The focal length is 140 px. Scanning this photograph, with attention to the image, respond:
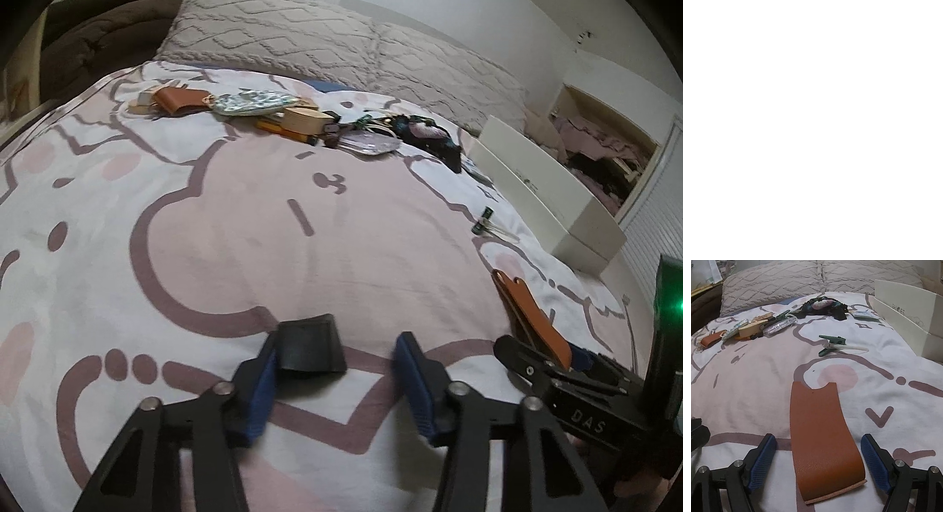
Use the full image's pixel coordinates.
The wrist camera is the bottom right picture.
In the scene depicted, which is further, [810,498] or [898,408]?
[898,408]

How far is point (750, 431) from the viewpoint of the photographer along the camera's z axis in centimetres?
10.9

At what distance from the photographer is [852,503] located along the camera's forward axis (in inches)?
2.38

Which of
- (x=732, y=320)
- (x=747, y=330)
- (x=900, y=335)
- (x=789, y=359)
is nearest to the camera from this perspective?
(x=789, y=359)

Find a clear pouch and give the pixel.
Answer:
(779,325)

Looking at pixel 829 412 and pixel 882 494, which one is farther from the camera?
pixel 829 412

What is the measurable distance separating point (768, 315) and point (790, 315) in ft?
0.42

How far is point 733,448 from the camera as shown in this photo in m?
0.10

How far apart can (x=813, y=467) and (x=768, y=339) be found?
0.829ft

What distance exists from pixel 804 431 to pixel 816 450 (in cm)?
1.8

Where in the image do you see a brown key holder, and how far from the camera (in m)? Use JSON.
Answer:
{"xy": [712, 338], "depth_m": 0.316}

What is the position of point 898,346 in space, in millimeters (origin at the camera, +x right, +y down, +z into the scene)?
(137, -70, 194)

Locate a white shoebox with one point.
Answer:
[928,326]

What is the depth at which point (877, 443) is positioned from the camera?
92 mm

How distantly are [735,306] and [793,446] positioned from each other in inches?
34.16

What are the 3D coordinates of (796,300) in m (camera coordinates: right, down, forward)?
(-0.085, -0.355, 0.469)

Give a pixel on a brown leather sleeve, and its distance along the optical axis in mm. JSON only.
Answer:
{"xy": [822, 440], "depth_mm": 87}

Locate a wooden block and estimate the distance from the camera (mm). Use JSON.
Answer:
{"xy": [752, 329], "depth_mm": 285}

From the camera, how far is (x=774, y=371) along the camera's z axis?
0.17 metres

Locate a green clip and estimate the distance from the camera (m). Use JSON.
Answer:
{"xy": [838, 339], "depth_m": 0.195}

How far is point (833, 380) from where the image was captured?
0.15 meters

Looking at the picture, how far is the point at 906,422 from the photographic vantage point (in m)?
0.10

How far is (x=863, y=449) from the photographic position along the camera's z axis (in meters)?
0.09
